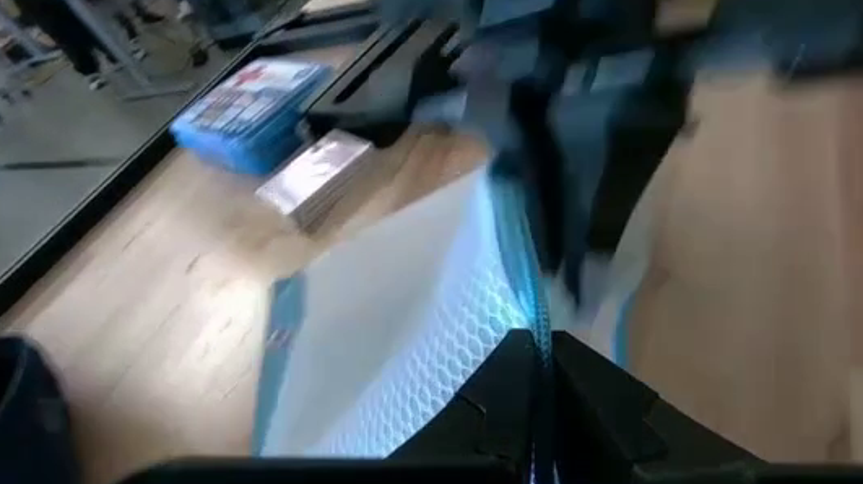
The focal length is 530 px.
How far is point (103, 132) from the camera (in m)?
3.25
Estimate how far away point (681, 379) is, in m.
0.25
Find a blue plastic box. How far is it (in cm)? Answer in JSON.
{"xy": [234, 127], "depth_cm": 50.5}
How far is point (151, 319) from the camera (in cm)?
41.6
